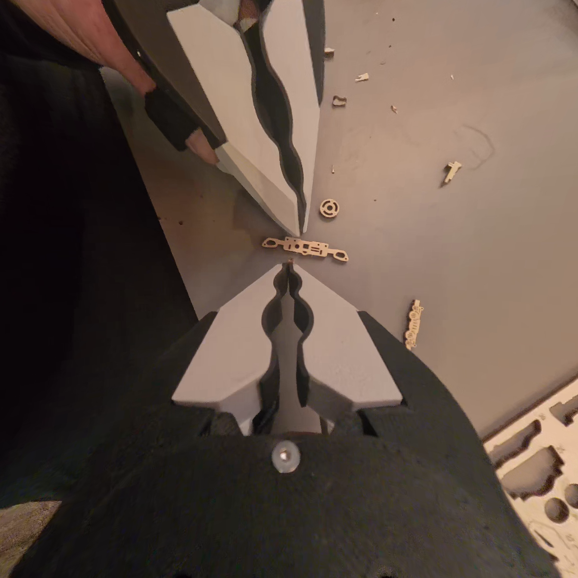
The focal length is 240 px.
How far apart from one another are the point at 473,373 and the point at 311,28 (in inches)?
7.91

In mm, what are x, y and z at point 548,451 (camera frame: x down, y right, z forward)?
(92, 147, 137)

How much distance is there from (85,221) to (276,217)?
5.59 inches

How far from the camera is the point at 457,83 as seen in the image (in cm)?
17.2

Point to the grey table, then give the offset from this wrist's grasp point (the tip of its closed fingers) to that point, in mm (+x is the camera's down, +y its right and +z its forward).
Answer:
(438, 250), offset (-10, 96, 5)

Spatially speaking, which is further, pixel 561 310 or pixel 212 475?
pixel 561 310

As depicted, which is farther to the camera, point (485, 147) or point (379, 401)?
point (485, 147)

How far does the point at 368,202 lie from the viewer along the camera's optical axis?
0.540ft

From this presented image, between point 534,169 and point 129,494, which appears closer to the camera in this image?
point 129,494

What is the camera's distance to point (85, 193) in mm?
175

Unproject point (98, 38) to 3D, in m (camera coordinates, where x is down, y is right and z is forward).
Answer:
(-0.107, -0.081, 0.103)

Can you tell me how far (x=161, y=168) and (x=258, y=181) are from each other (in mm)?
102

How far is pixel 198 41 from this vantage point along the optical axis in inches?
3.50

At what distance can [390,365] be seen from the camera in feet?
0.243

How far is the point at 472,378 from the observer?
146 mm

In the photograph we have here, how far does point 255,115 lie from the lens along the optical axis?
4.21 inches

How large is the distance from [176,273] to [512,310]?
21.7 centimetres

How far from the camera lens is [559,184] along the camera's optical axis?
15.8 centimetres
